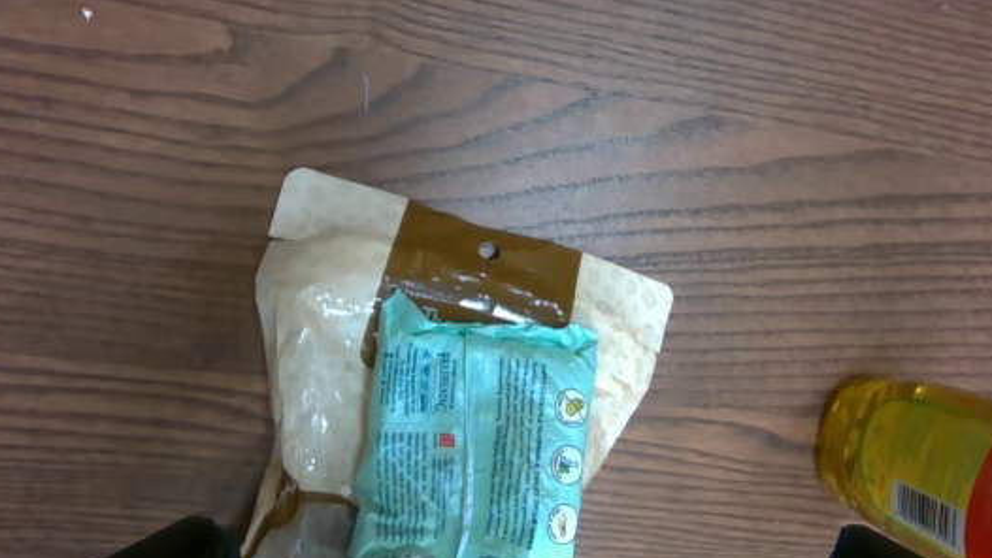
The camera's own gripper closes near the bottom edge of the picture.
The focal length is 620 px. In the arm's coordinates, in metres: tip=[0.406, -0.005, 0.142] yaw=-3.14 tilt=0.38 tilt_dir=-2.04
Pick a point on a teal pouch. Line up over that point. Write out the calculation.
Teal pouch: at (478, 413)
Spot straight below the gripper: (463, 400)
Offset right in the image ≈ 0.005 m
Offset up in the image ≈ -0.005 m
Image right, in the arm's axes = (cos(yaw), sin(yaw)) = (cos(-3.14), sin(-3.14)) = (-1.000, -0.002)
Image up, in the arm's axes = (-sin(yaw), cos(yaw)) = (0.002, -1.000)
Move = offset right × image right + offset up × image up = 0.005 × (-1.000, -0.002) + (-0.005) × (0.002, -1.000) = (-0.005, 0.005) m
Target = tip + move = (0.406, -0.005) + (-0.005, 0.005) = (0.401, 0.000) m
Length of the move = √((-0.005)² + 0.005²) = 0.007 m
Lined up before moving (within 0.02 m)? 0.007 < 0.02, so yes
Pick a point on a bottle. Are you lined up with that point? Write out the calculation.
Bottle: at (989, 494)
Spot straight below the gripper: (463, 400)
Offset right in the image ≈ 0.170 m
Offset up in the image ≈ -0.029 m
Image right, in the arm's axes = (cos(yaw), sin(yaw)) = (cos(-3.14), sin(-3.14)) = (-1.000, -0.002)
Image up, in the arm's axes = (-sin(yaw), cos(yaw)) = (0.002, -1.000)
Move = offset right × image right + offset up × image up = 0.170 × (-1.000, -0.002) + (-0.029) × (0.002, -1.000) = (-0.170, 0.029) m
Target = tip + move = (0.406, -0.005) + (-0.170, 0.029) = (0.236, 0.024) m
Length of the move = √((-0.170)² + 0.029²) = 0.172 m
Lined up (within 0.02 m)? 0.172 ≥ 0.02, so no
